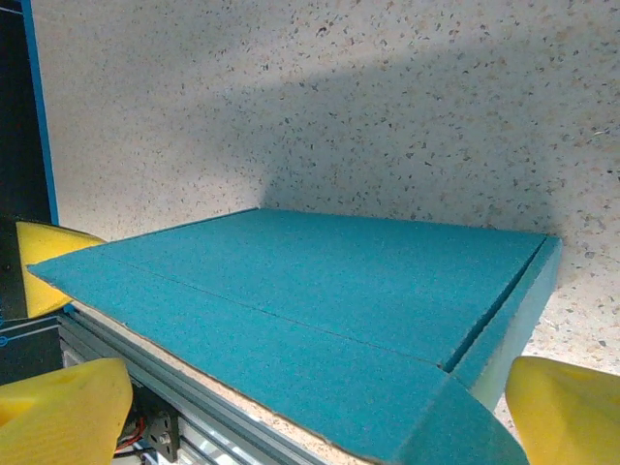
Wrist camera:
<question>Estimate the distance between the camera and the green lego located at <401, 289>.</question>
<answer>No green lego in view, so I can't say.</answer>
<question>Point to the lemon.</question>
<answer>I can't see the lemon here.</answer>
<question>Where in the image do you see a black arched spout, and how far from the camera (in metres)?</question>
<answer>I don't see any black arched spout in this image.</answer>
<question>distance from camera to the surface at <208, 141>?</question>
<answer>Its depth is about 0.329 metres.</answer>
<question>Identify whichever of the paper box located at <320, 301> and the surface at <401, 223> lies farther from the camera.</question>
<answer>The surface at <401, 223> is further.</answer>
